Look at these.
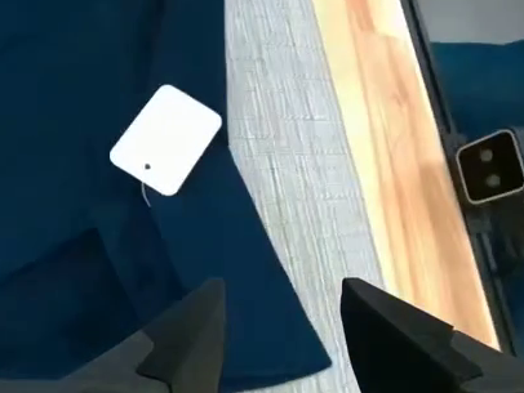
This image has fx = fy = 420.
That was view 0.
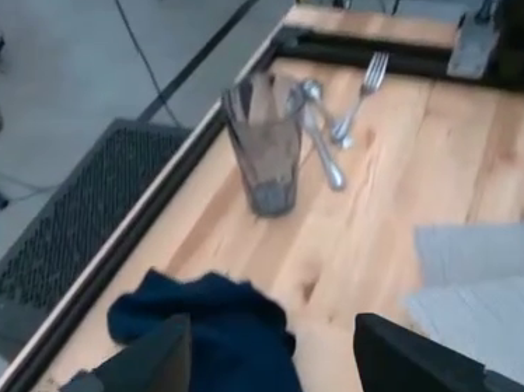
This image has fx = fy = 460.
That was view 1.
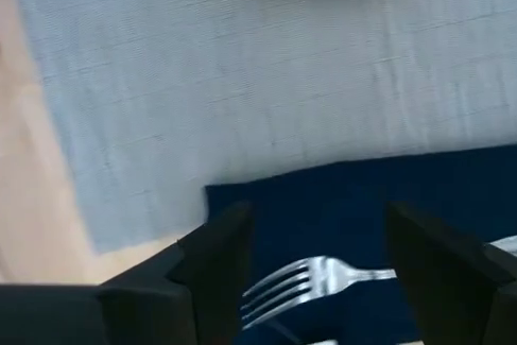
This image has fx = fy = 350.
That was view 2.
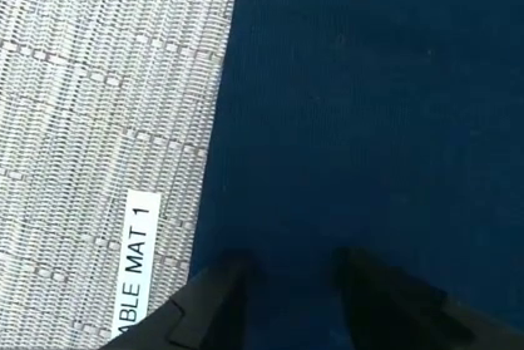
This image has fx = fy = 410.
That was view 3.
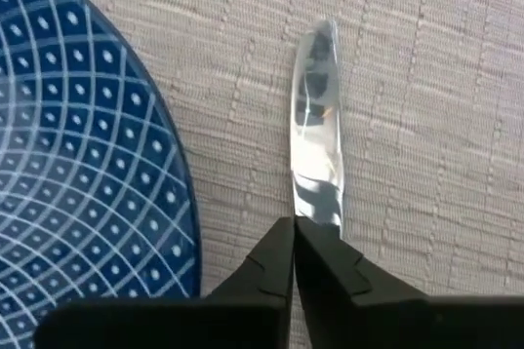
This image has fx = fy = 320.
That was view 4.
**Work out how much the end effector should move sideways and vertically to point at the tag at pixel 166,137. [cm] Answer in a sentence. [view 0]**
The gripper is lined up with the tag at pixel 166,137 once it moves 5.2cm to the left and 2.6cm up.

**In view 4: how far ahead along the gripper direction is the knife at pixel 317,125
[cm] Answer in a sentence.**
The gripper's remaining advance to be level with the knife at pixel 317,125 is 2.6cm.

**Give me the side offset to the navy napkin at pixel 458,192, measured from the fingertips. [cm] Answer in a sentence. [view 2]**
The left/right displacement of the navy napkin at pixel 458,192 relative to the tool tip is 9.3cm to the right.

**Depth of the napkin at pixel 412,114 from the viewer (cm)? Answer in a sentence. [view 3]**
The napkin at pixel 412,114 has a depth from the camera of 10.6cm.

